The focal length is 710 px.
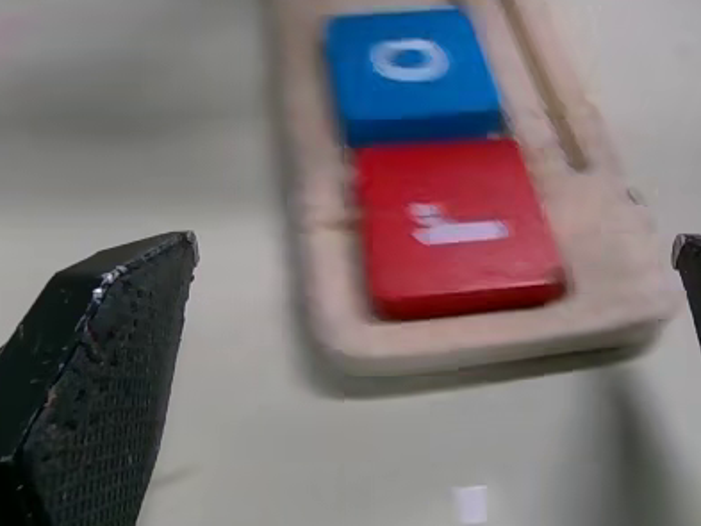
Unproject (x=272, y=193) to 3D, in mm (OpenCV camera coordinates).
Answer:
(-15, -13, 135)

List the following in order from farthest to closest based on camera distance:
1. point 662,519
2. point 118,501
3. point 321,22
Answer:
1. point 321,22
2. point 662,519
3. point 118,501

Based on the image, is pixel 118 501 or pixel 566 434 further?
pixel 566 434

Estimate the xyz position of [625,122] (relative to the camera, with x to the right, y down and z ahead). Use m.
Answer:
(0.060, -0.031, 0.149)

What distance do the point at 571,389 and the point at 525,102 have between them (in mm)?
63

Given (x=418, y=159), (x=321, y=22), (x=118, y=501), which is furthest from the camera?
(x=321, y=22)

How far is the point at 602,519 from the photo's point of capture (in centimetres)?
10.4

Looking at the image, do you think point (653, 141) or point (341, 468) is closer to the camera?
point (341, 468)

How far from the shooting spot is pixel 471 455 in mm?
109

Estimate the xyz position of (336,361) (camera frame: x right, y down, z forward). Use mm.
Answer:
(-2, 15, 113)

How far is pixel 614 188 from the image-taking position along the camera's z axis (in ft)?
0.450

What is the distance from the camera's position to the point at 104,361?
72 millimetres

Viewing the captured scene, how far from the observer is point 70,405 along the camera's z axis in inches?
2.58

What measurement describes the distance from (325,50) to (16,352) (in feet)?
0.324

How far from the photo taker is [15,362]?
0.217ft

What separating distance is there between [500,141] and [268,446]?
0.229ft

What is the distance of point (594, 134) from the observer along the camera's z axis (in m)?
0.146

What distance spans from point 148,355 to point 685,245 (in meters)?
0.072

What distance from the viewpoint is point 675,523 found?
104 mm

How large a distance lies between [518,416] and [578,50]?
94 mm

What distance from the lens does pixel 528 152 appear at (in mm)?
138

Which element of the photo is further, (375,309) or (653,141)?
(653,141)

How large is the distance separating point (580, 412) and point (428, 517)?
0.097 ft
